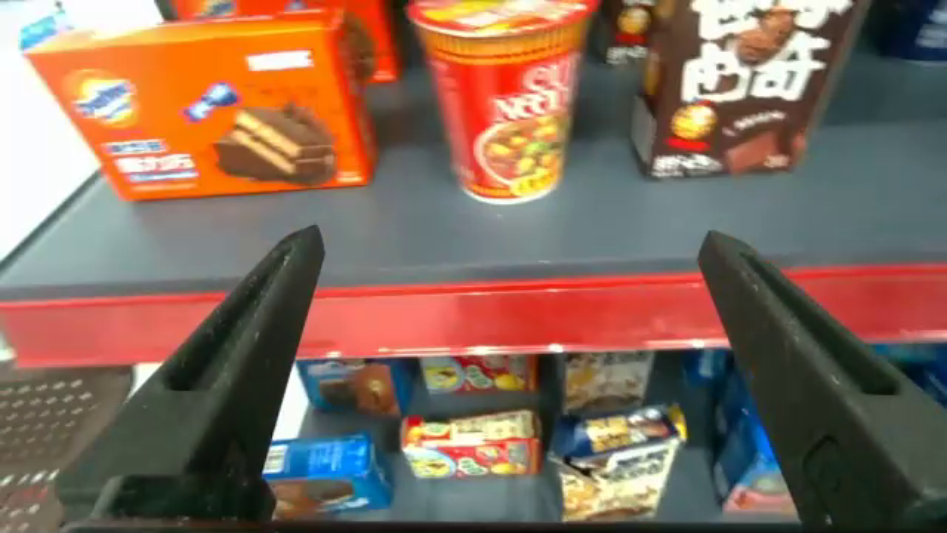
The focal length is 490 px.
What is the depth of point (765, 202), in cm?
27.3
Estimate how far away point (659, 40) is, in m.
0.255
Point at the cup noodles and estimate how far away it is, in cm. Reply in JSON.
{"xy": [503, 96], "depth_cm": 23.4}
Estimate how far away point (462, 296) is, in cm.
25.1
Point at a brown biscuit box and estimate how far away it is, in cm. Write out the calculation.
Location: (742, 74)
Edge pixels: (644, 89), (833, 89)
Span in pixels = 833 - 644 = 189 px
Physical span ≈ 9.7 cm
Depth = focal length · physical span / span in pixels = 490 · 9.7 / 189 = 25.1 cm
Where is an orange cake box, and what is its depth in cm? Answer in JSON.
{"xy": [207, 102], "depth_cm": 27.6}
